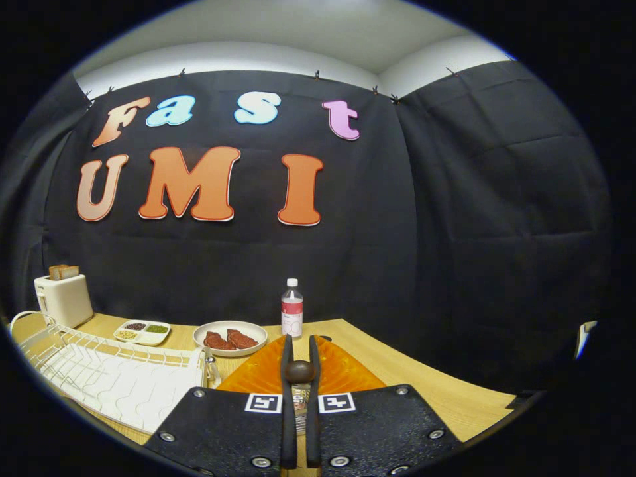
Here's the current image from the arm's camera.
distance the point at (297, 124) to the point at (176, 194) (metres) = 0.548
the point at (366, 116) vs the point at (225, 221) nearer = point at (225, 221)
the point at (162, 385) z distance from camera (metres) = 0.199
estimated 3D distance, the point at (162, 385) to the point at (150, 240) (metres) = 0.536
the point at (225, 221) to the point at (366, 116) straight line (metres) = 0.839
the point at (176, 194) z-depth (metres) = 0.591
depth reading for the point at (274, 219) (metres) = 0.700
